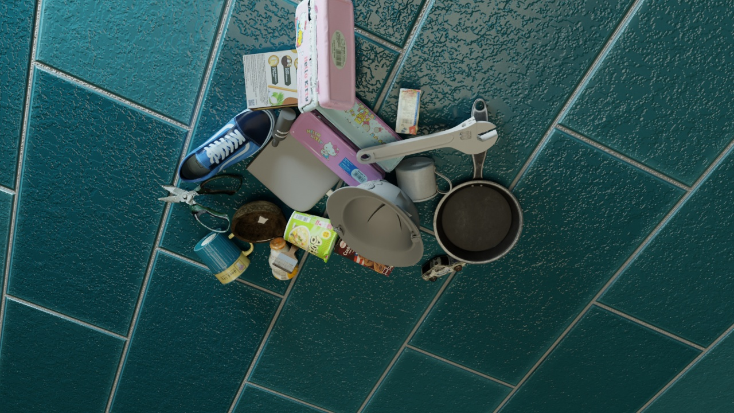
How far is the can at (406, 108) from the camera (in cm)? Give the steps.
Edge pixels: (410, 88), (405, 134)
True size ≈ 8.8 cm
Apparent size = √((410 − 405)² + (134 − 88)²) = 46 px
Focal length ≈ 530 px
Depth = focal length × true size ÷ apparent size = 530 × 8.8 ÷ 46 = 101.4 cm
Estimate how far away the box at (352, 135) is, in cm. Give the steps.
Edge pixels: (308, 112), (383, 178)
True size ≈ 19.9 cm
Apparent size = √((383 − 308)² + (178 − 112)²) = 100 px
Depth = focal length × true size ÷ apparent size = 530 × 19.9 ÷ 100 = 105.5 cm
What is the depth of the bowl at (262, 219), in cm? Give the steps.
Edge pixels: (231, 221), (286, 221)
True size ≈ 12.2 cm
Apparent size = 286 − 231 = 55 px
Depth = focal length × true size ÷ apparent size = 530 × 12.2 ÷ 55 = 117.6 cm
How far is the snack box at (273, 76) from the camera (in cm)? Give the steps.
Edge pixels: (270, 52), (270, 109)
True size ≈ 10.9 cm
Apparent size = 109 − 52 = 57 px
Depth = focal length × true size ÷ apparent size = 530 × 10.9 ÷ 57 = 101.4 cm
